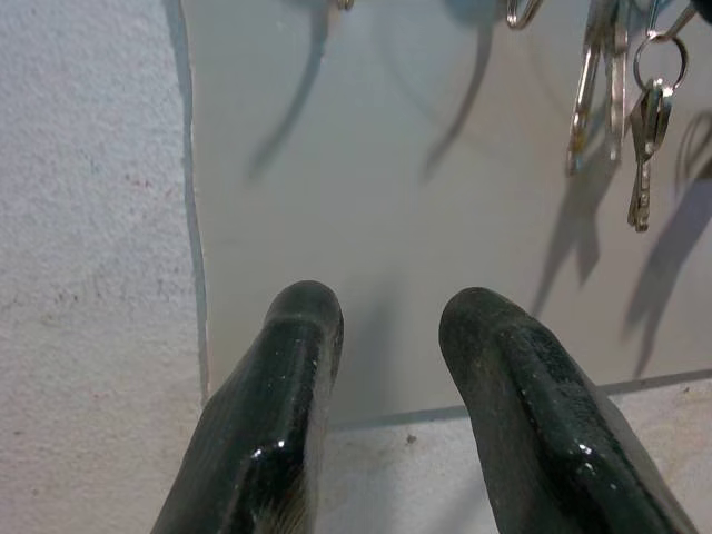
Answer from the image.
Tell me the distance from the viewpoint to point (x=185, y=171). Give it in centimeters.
14.6 cm
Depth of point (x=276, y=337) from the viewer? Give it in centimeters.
7.3 cm
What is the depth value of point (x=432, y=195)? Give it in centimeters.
17.0 cm
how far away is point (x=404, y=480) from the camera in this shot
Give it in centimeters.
21.8 cm
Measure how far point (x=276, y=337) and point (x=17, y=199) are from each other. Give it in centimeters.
11.5 cm
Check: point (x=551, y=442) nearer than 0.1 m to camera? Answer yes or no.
Yes
